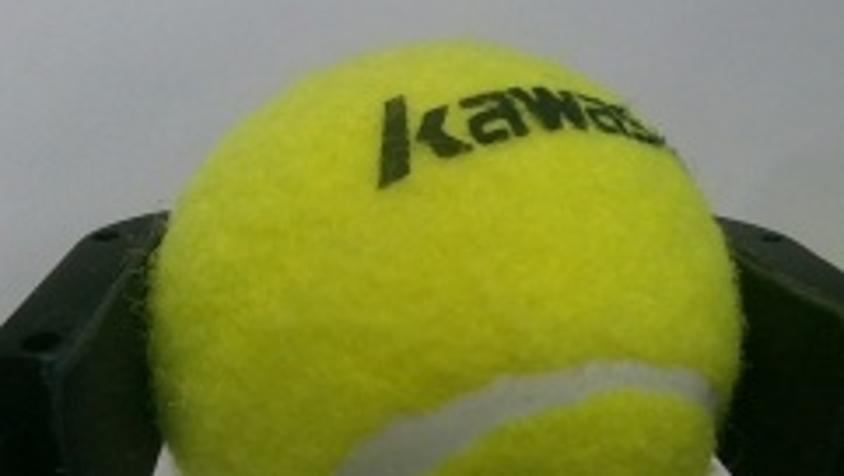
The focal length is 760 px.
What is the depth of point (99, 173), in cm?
17.1
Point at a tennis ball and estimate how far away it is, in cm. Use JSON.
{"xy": [446, 299], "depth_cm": 7.1}
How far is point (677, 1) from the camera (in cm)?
21.3
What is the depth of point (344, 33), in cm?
19.5
